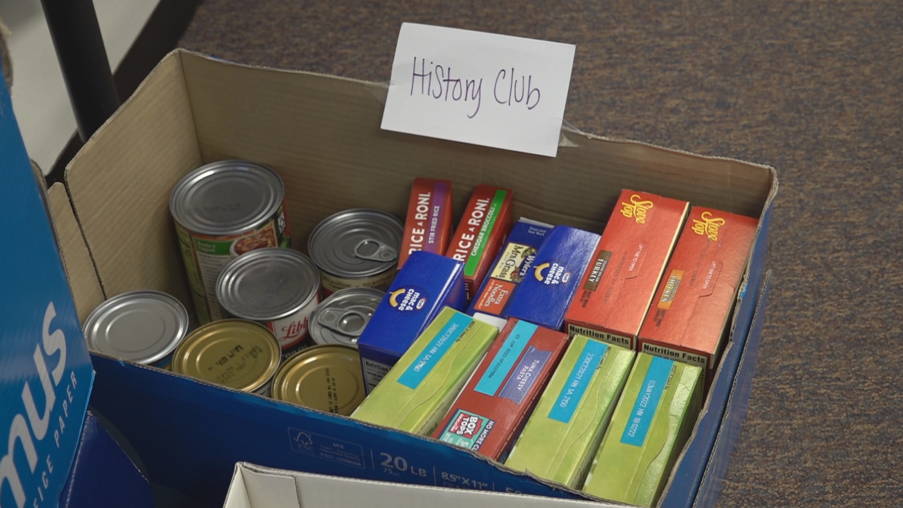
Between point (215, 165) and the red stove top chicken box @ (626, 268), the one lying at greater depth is point (215, 165).
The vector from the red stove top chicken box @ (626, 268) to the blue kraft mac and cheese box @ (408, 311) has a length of 175 millimetres.
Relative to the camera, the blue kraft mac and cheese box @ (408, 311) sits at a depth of 1000 millimetres.
